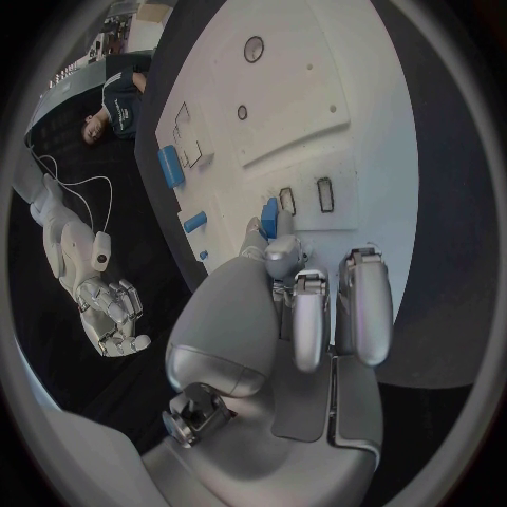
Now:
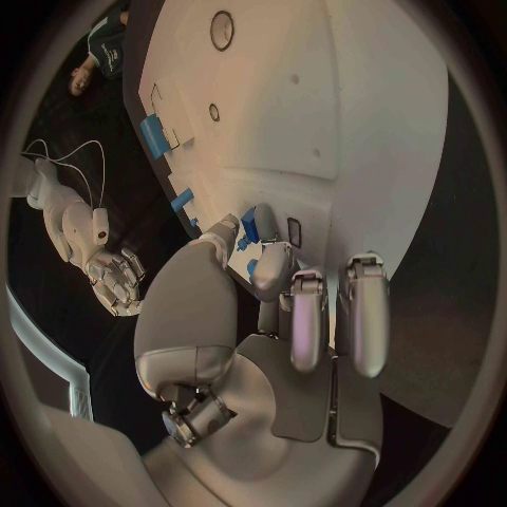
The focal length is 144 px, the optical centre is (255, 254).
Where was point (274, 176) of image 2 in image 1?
[298, 151]
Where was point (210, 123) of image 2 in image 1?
[237, 124]
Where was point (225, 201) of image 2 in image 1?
[244, 209]
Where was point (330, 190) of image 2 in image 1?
[347, 139]
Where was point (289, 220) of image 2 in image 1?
[319, 182]
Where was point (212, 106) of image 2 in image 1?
[241, 107]
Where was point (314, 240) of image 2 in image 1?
[345, 193]
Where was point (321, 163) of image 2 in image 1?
[337, 114]
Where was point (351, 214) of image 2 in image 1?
[368, 151]
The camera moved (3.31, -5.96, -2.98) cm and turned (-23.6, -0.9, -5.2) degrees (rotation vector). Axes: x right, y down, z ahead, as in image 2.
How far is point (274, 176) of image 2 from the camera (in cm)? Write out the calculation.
Same point in image 1: (298, 151)
Lens distortion: too large to triangulate
Depth by eye ~ 10.3 cm
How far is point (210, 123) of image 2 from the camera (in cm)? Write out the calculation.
Same point in image 1: (237, 124)
Lens distortion: too large to triangulate
Depth by eye ~ 10.3 cm
